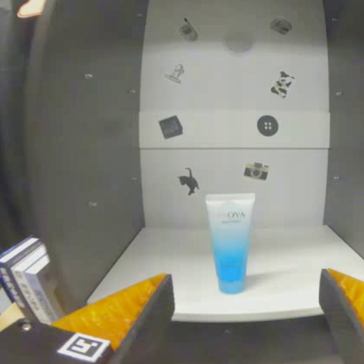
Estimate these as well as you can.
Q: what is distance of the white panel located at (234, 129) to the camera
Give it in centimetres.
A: 48.0cm
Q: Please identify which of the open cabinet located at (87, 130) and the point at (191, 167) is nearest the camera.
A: the open cabinet located at (87, 130)
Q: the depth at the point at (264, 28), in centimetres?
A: 44.2cm
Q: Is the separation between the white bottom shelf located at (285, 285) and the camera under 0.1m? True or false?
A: false
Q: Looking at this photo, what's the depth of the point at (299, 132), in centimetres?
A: 46.5cm
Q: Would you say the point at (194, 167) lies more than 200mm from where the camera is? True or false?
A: true
